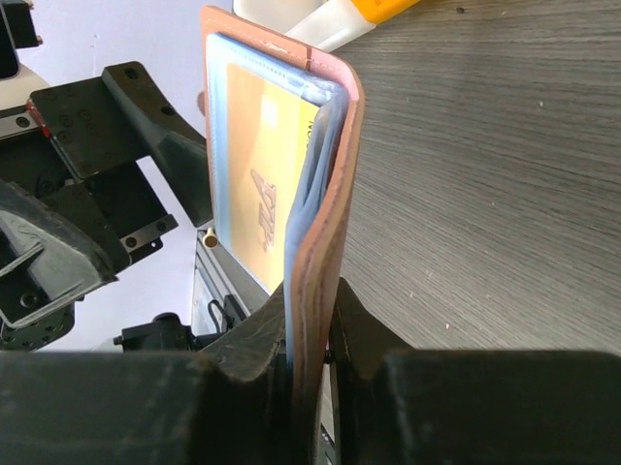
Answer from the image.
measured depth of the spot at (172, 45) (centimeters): 63.3
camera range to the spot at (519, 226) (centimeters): 20.3
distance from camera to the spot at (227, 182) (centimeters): 17.6
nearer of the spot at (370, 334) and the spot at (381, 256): spot at (370, 334)
